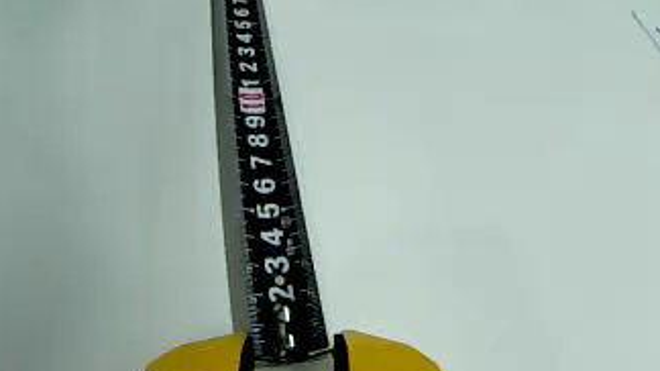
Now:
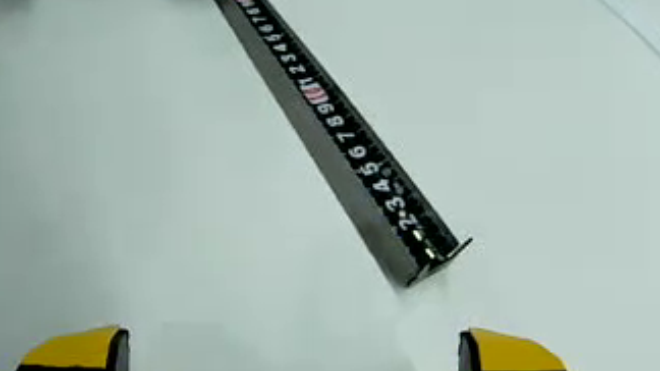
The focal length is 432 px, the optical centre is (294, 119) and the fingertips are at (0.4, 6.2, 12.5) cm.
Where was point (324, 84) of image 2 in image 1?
[269, 92]
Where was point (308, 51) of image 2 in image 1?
[270, 50]
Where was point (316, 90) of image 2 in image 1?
[257, 97]
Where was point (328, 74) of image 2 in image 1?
[278, 82]
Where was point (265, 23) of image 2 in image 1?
[244, 6]
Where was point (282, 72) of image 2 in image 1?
[228, 67]
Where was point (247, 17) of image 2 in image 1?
out of view
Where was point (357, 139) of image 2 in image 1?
[272, 170]
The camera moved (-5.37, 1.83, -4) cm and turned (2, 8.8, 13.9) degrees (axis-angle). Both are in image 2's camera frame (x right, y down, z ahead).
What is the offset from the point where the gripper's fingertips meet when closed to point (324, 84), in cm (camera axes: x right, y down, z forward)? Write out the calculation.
Same point in image 1: (269, 92)
Lens distortion: small
Without the rotation = (269, 92) rotated by (-2, -8.8, -13.9) degrees = (198, 122)
Disparity in x = 198 − 324 = -126 px
Pixels from centre = 198 − 294 = -96 px
Depth = (focal length × move right − pixels from centre × move ahead) ÷ disparity = (432 × (-5.37) − (-96) × (-4)) ÷ (-126) = (-2319.84 − 384) ÷ (-126) = -2703.84 ÷ (-126) = 21.5 cm
Right of the camera = (x − centre x) × depth ÷ focal length = (324 − 294) × 21.5 ÷ 432 = 1.5 cm
Down from the camera = (y − centre y) × depth ÷ focal length = (84 − 119) × 21.5 ÷ 432 = -1.7 cm
Offset = (right, down, depth) − fingertips = (1.5, -1.7, 21.5) − (0.4, 6.2, 12.5) = (1.1, -7.9, 9.0) cm
Between the fingers? no
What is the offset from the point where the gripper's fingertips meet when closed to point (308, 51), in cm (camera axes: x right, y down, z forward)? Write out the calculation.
Same point in image 1: (270, 50)
Lens distortion: small
Without the rotation = (270, 50) rotated by (-2, -8.8, -13.9) degrees = (189, 80)
Disparity in x = 189 − 308 = -119 px
Pixels from centre = 189 − 294 = -105 px
Depth = (focal length × move right − pixels from centre × move ahead) ÷ disparity = (432 × (-5.37) − (-105) × (-4)) ÷ (-119) = (-2319.84 − 420) ÷ (-119) = -2739.84 ÷ (-119) = 23.0 cm
Right of the camera = (x − centre x) × depth ÷ focal length = (308 − 294) × 23.0 ÷ 432 = 0.7 cm
Down from the camera = (y − centre y) × depth ÷ focal length = (51 − 119) × 23.0 ÷ 432 = -3.6 cm
Offset = (right, down, depth) − fingertips = (0.7, -3.6, 23.0) − (0.4, 6.2, 12.5) = (0.3, -9.8, 10.5) cm
Between the fingers? no
